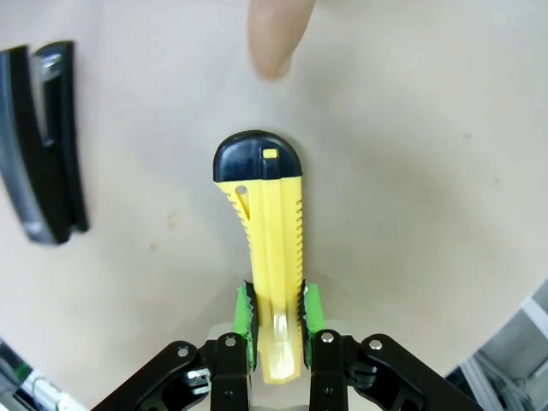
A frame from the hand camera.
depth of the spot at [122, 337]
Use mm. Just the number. 202
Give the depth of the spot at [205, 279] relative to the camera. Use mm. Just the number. 175
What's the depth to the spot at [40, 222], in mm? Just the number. 135
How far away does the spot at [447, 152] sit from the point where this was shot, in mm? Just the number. 136
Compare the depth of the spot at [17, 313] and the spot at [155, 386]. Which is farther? spot at [17, 313]
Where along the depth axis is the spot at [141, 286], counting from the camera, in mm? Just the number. 182
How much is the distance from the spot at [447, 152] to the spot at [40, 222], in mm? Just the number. 215
